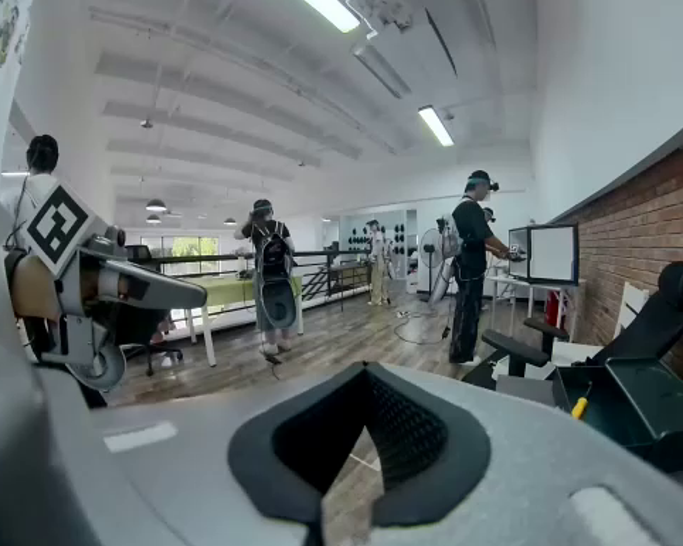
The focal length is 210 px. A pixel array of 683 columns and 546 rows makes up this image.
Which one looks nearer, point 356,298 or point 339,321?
point 339,321

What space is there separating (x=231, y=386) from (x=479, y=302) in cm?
206.8

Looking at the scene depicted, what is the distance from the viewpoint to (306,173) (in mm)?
5238

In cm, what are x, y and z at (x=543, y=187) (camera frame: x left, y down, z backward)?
(-273.5, -114.1, -207.3)

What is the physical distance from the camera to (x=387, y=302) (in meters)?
3.779

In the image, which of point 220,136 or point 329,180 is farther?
point 329,180

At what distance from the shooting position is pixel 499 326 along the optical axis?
2.193 m

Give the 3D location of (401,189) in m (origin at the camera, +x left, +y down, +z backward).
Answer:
(-1.214, -1.713, -4.092)

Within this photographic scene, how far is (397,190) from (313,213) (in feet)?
7.217

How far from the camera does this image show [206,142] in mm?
3417

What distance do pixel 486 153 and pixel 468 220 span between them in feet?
9.270

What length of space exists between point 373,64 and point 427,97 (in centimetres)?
120.9

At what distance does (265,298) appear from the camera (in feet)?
6.598

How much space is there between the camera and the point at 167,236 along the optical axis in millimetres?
4381

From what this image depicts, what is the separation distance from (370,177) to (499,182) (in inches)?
103.51

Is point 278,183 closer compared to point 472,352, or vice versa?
point 472,352

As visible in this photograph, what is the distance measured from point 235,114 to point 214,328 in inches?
126.70

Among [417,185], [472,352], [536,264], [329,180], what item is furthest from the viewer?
[329,180]

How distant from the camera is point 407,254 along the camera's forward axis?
455.9 cm

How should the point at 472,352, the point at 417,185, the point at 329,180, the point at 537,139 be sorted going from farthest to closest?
1. the point at 329,180
2. the point at 417,185
3. the point at 537,139
4. the point at 472,352

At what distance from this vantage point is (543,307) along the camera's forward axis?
7.998ft

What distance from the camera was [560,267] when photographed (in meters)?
1.053

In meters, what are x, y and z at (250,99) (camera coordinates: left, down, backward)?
(1.429, -2.529, -2.567)
